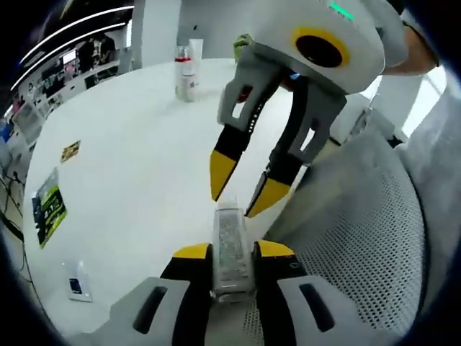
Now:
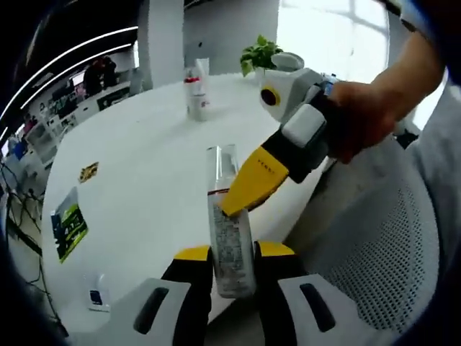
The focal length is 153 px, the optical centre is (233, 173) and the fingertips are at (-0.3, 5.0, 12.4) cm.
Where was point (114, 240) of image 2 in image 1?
[94, 224]
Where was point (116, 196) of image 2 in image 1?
[97, 177]
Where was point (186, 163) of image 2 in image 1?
[172, 143]
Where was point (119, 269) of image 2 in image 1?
[100, 256]
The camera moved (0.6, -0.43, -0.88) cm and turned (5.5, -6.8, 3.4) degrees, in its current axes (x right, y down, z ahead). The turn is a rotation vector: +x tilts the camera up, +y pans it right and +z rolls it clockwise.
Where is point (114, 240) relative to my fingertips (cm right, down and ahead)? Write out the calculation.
In image 1: (94, 224)
Lens distortion: too large to triangulate
Depth by eye ~ 16.1 cm
Right of the camera ~ -17.9 cm
Down from the camera ~ 10.1 cm
From the fingertips = (right, down, depth) - fingertips = (-17.9, 10.1, 16.1) - (-0.3, 5.0, 12.4) = (-17.6, 5.1, 3.7) cm
Is that point where the fingertips would close? no
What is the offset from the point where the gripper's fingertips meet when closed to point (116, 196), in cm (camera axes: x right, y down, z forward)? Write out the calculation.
In image 1: (97, 177)
Lens distortion: too large to triangulate
Depth by eye ~ 21.9 cm
Right of the camera ~ -21.5 cm
Down from the camera ~ 4.3 cm
From the fingertips = (right, down, depth) - fingertips = (-21.5, 4.3, 21.9) - (-0.3, 5.0, 12.4) = (-21.2, -0.7, 9.5) cm
Is that point where the fingertips would close? no
